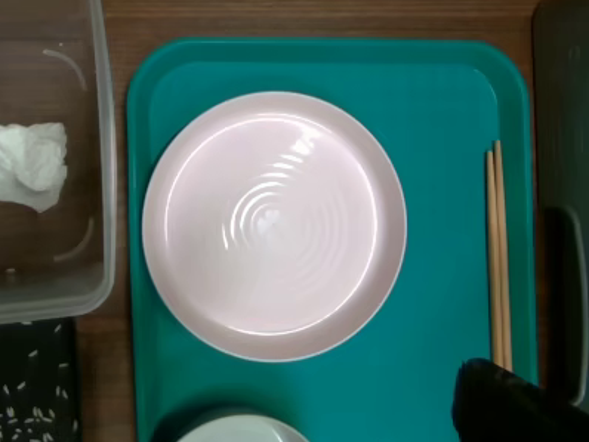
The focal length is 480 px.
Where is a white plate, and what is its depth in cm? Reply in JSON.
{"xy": [276, 206], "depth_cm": 34.8}
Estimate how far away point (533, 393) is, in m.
0.076
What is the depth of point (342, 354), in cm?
36.0
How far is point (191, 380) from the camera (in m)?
0.344
